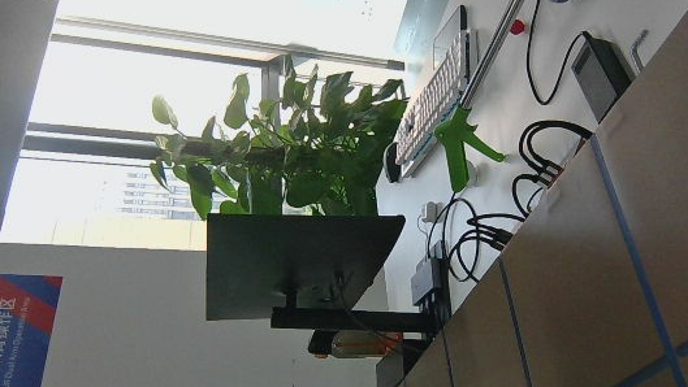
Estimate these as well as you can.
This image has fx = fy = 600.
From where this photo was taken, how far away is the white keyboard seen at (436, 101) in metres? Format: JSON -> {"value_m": 1.200}
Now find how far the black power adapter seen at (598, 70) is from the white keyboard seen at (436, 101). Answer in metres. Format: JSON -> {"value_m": 0.549}
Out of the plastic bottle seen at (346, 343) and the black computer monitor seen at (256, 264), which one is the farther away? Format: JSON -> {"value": "plastic bottle"}
